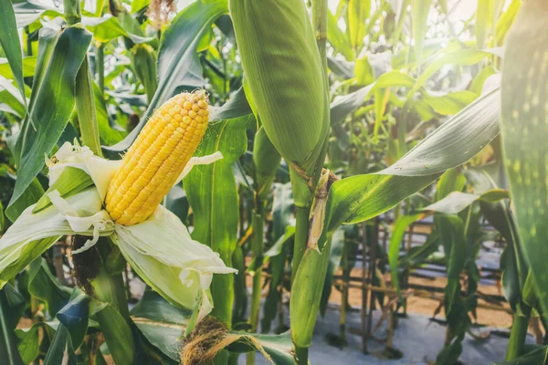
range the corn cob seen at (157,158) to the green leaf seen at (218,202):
8.6 in.
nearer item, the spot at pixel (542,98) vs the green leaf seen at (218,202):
The spot at pixel (542,98).
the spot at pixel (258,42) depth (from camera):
16.3 in.
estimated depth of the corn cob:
19.9 in.
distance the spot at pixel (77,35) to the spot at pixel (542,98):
18.1 in.
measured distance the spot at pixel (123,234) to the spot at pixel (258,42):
10.0 in.
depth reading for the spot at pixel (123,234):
20.9 in.
